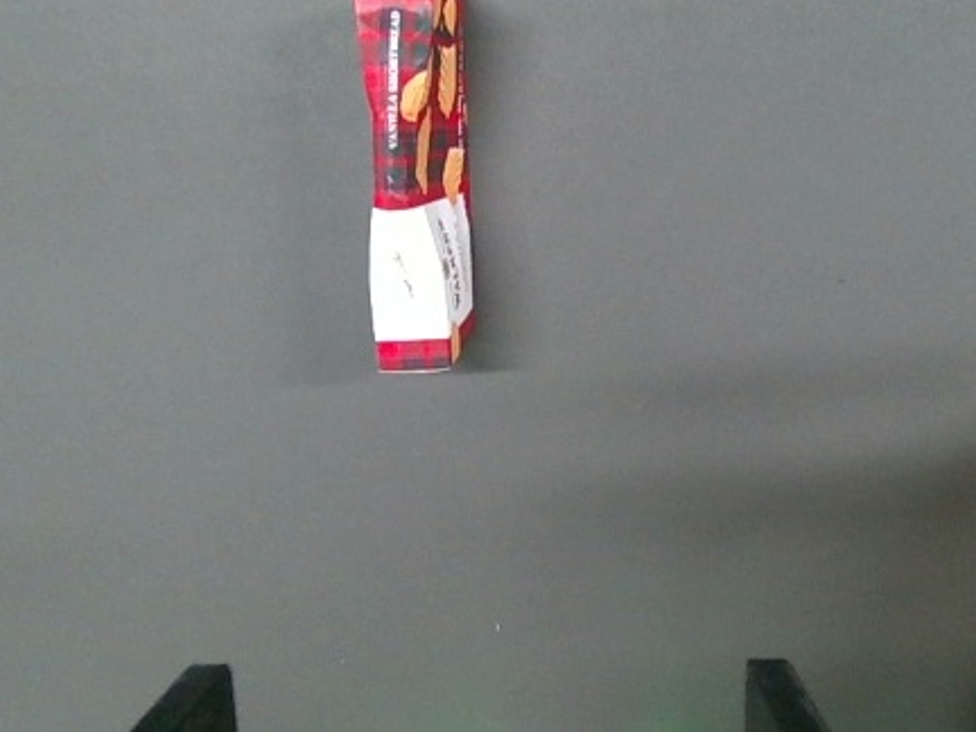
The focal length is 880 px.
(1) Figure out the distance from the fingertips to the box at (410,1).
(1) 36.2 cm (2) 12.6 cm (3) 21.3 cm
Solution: (1) 36.2 cm
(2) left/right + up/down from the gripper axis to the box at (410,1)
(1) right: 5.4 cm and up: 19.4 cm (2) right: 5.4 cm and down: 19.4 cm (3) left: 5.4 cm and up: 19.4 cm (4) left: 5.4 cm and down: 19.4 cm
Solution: (3) left: 5.4 cm and up: 19.4 cm
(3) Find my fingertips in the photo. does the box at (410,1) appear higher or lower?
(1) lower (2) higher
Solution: (2) higher
